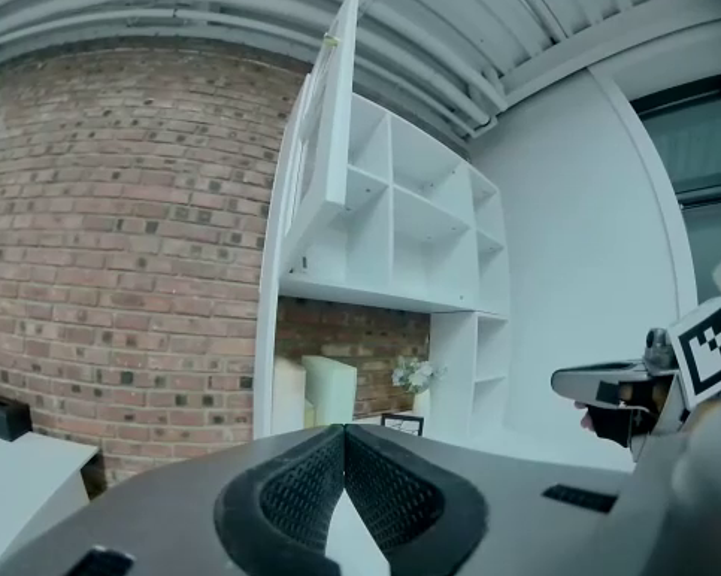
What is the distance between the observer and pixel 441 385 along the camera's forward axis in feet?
2.770

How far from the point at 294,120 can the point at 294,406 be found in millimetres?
715

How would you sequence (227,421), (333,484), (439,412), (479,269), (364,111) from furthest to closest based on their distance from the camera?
(479,269) → (439,412) → (364,111) → (227,421) → (333,484)

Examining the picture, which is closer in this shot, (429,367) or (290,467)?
(290,467)

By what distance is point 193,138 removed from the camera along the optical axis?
62.4 cm

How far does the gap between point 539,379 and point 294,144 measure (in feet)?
4.726

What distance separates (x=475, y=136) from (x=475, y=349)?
1472mm

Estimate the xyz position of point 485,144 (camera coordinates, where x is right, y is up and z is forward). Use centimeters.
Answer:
(93.3, 108.1, 145.7)

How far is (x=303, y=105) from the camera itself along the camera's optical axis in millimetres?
509

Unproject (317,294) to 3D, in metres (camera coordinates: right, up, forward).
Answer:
(-0.124, -0.018, 0.639)

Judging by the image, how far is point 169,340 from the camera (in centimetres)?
52.4

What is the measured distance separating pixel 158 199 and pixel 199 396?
0.645m

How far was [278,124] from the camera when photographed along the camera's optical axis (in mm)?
805

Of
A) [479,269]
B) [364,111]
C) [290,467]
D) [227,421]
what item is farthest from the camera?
[479,269]

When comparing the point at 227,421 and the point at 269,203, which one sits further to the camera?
the point at 269,203

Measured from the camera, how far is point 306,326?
0.756 metres

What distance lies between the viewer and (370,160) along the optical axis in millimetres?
749

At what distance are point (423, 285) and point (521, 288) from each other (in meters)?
0.658

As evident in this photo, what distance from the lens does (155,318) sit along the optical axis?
51.2cm

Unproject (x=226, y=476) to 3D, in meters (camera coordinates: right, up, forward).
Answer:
(-0.043, -0.061, 0.051)

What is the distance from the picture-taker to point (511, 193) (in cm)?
127.4

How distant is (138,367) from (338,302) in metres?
0.699
